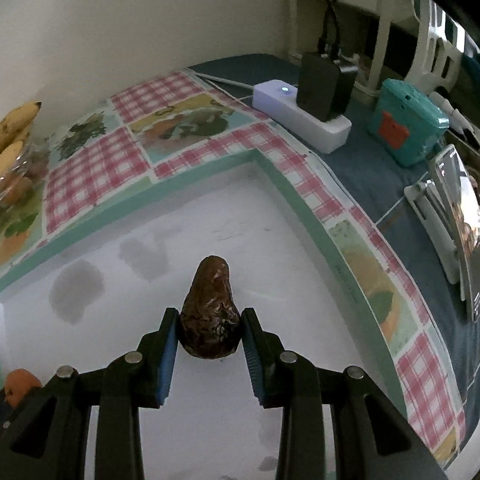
> Moving a pointer rightward across the image, is the white power strip reached after the dark brown avocado?
yes
> Sorting by position in the frame with the lowest in the image listed first, which of the white power strip or the dark brown avocado comes first?
the dark brown avocado
> With depth measured from the camera, does `depth(the dark brown avocado) < depth(the white power strip)` hold?
yes
> Scanning this photo from top to bottom, which of the dark brown avocado or the white power strip do you reach last?
the dark brown avocado
> For an observer opposite the camera and looking at it, does the white power strip appear to the right of the dark brown avocado?
no
